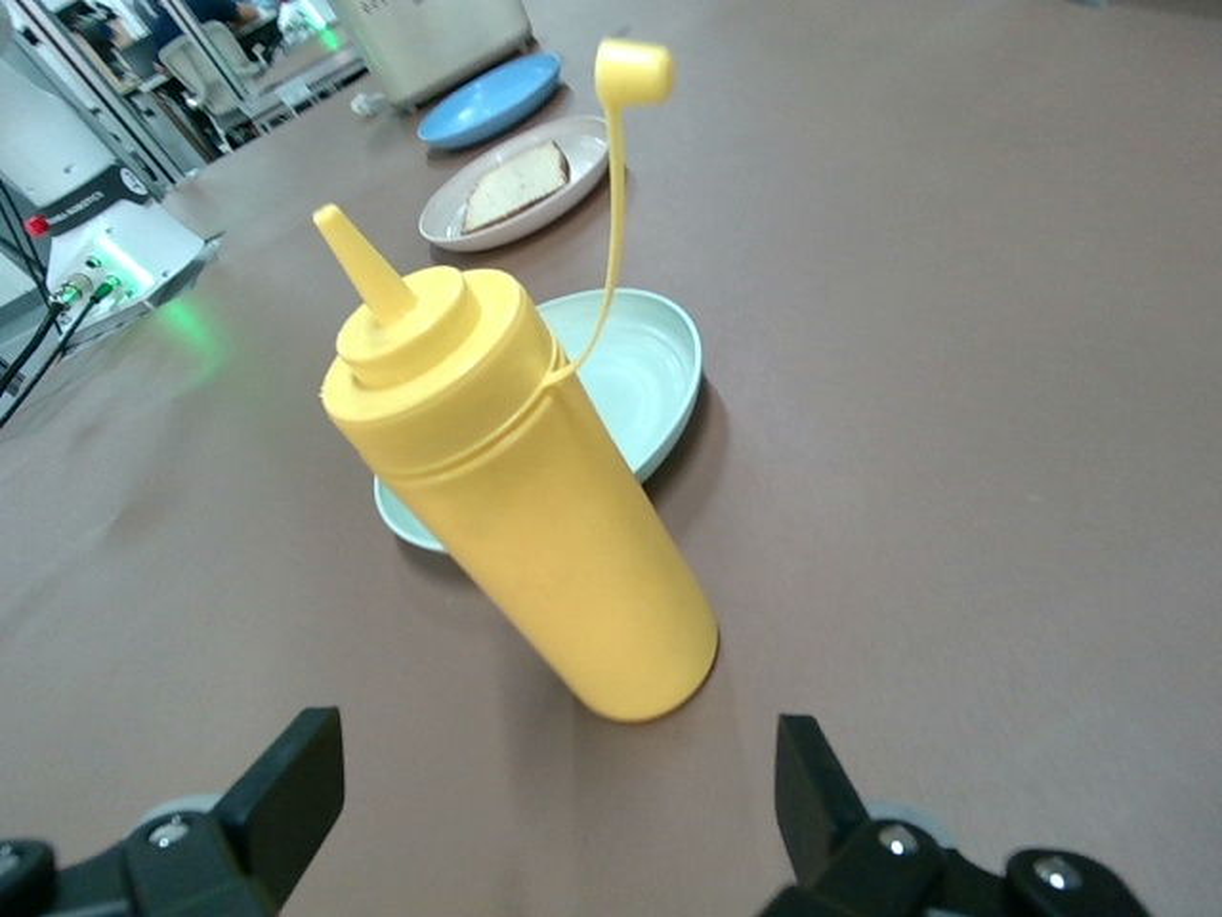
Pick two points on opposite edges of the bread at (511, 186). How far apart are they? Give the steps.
Actual size: about 10.3 cm
Edges: (465, 213), (563, 158)
Size in the image = sqrt((563 - 465)^2 + (213 - 158)^2) = 112 px
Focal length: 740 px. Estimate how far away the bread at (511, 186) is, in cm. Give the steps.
Depth = focal length * actual size / size in the image = 740 * 10.3 / 112 = 68.1 cm
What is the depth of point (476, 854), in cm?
26.9
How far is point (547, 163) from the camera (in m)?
0.680
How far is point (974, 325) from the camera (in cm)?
34.7
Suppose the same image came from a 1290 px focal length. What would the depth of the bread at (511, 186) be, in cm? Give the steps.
Depth = focal length * actual size / size in the image = 1290 * 10.3 / 112 = 118.6 cm
